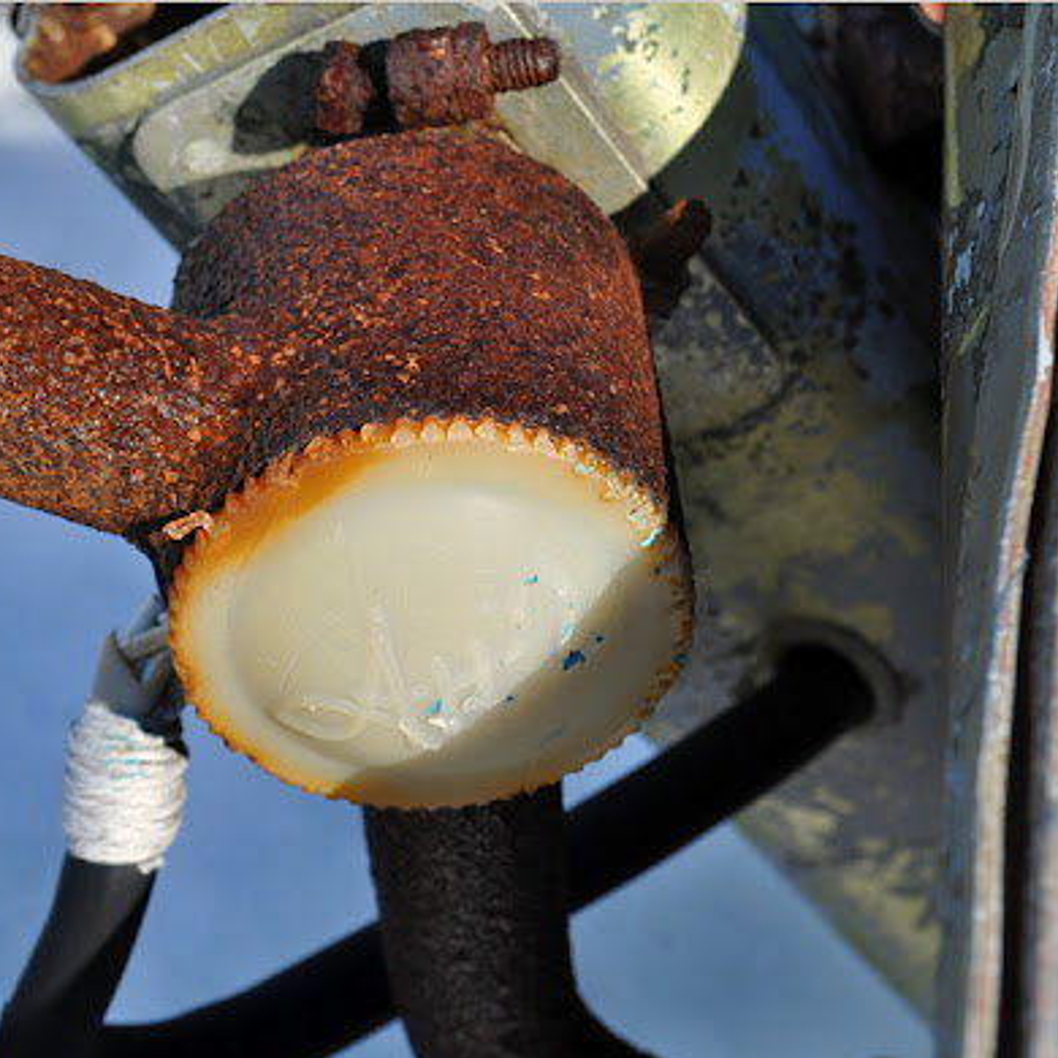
Not the length, the width: how wide is the white tape wrapping located at x=120, y=790?
(A) 41 mm (B) 27 mm
(B) 27 mm
Which one is deeper in the image, the cream colored end cap located at x=432, y=617 or the white tape wrapping located at x=120, y=790?
(A) the white tape wrapping (B) the cream colored end cap
(A) the white tape wrapping
How far should the jaws open to grab the cream colored end cap located at x=432, y=617?
(A) 61 mm (B) 38 mm (C) 24 mm (D) 97 mm
(D) 97 mm
